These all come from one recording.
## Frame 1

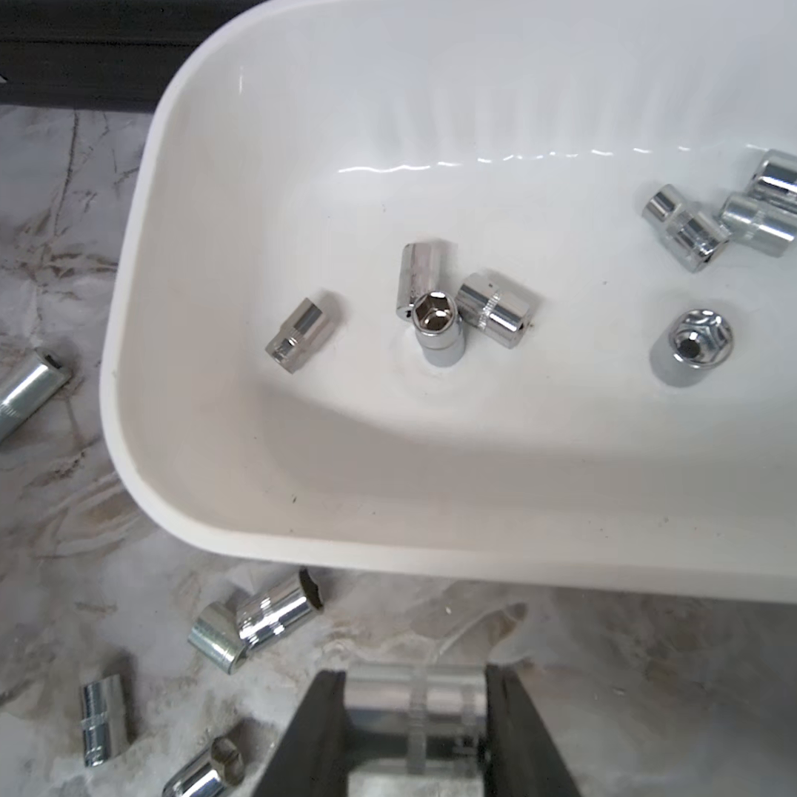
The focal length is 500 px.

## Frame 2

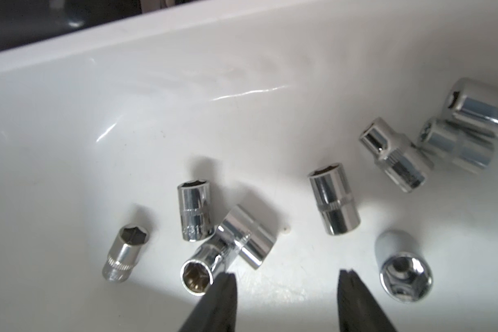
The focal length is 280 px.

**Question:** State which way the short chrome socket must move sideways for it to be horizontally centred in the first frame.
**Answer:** Left.

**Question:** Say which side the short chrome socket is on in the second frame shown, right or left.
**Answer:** Right.

